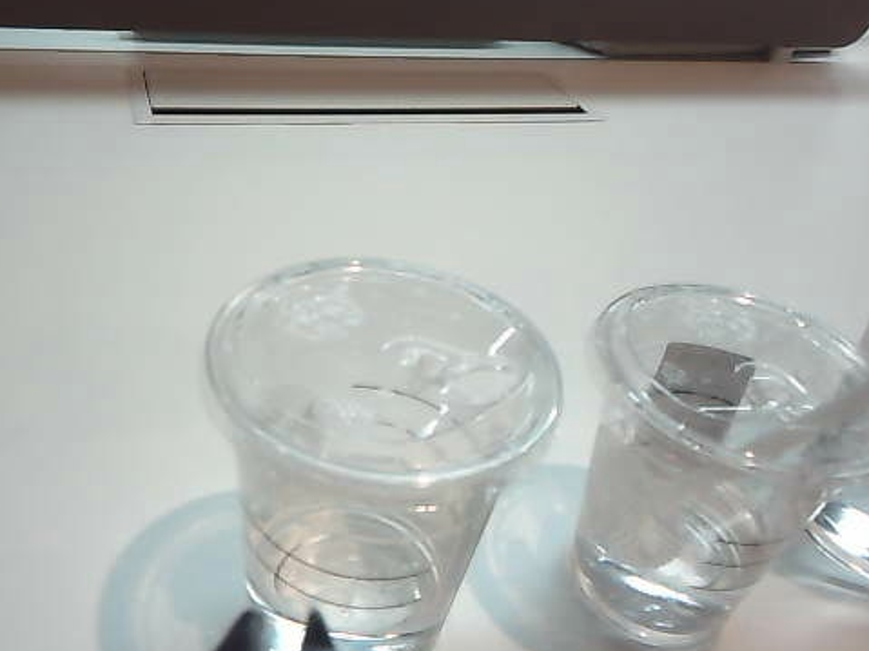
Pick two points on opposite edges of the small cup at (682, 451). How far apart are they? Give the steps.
Physical span ≈ 11.9 cm
Endpoints: (575, 557), (813, 323)
Span in pixels = √((813 - 575)² + (557 - 323)²) = 334 px
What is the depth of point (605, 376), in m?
0.258
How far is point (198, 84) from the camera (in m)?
0.701
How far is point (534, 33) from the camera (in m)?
0.836
